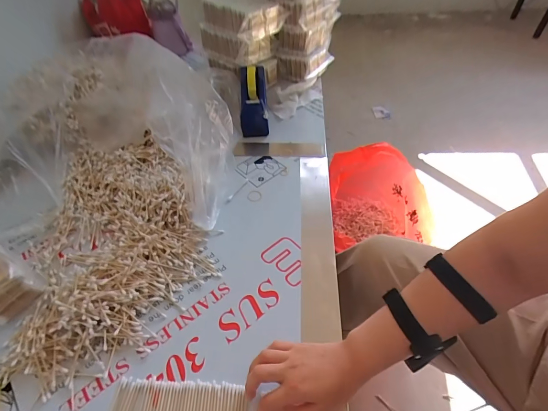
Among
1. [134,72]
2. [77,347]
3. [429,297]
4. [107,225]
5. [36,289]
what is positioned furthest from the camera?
[134,72]

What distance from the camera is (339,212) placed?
42.31 inches

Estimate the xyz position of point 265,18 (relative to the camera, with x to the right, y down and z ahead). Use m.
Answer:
(-0.025, -0.523, 0.896)

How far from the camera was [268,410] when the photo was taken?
0.39 m

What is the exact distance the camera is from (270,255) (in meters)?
0.59

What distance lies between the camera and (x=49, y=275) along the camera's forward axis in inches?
22.51

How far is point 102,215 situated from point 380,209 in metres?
0.78

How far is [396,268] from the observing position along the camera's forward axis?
535mm

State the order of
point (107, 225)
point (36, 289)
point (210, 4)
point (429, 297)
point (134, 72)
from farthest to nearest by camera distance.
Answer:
point (210, 4)
point (134, 72)
point (107, 225)
point (36, 289)
point (429, 297)

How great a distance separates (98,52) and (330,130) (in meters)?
1.01

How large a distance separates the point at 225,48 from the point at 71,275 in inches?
31.95

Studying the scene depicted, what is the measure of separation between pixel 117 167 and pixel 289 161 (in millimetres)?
386

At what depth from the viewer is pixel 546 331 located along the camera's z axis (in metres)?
0.39

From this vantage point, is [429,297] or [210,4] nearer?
[429,297]

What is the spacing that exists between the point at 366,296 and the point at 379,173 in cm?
52.4

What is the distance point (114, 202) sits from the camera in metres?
0.67

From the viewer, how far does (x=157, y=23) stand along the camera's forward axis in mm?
1175

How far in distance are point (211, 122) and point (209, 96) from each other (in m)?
0.04

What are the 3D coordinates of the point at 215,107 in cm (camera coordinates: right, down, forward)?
(-9.9, -16.7, 54.4)

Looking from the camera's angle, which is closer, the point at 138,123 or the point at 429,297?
the point at 429,297

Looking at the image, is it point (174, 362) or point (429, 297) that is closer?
point (429, 297)

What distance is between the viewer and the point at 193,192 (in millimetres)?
603

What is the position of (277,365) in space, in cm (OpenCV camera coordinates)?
(0.5, 20.3, 40.7)
